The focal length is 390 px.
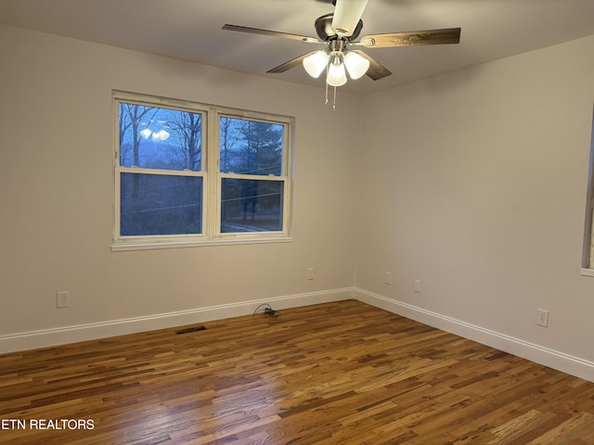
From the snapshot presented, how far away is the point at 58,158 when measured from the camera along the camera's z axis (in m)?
3.09

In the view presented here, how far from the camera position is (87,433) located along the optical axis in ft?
6.70

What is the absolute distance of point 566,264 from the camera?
291 cm

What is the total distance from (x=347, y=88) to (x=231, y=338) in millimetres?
2878

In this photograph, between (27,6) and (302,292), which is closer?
(27,6)

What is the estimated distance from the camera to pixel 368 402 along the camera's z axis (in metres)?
2.42

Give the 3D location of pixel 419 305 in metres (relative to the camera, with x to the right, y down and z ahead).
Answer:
(1.24, 0.85, 4.02)

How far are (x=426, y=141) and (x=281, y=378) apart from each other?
263 cm

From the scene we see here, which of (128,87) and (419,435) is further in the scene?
(128,87)

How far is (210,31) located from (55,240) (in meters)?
2.01

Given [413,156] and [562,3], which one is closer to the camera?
[562,3]

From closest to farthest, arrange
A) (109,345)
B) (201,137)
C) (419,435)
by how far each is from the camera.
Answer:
(419,435) < (109,345) < (201,137)

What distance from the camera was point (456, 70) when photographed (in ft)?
11.8

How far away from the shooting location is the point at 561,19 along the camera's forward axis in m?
2.50

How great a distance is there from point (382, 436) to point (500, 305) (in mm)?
1816

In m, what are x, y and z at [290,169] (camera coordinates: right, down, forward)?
(-0.07, -0.58, 4.29)

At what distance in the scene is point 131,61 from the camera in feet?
10.9

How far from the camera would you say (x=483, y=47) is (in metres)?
3.01

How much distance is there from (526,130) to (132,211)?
336 centimetres

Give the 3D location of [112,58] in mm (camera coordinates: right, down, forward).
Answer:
(-1511, -1344, 3236)

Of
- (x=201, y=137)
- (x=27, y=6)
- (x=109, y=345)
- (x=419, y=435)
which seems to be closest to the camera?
(x=419, y=435)

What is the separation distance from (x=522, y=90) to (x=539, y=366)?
2156mm

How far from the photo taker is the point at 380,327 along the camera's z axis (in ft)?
12.5
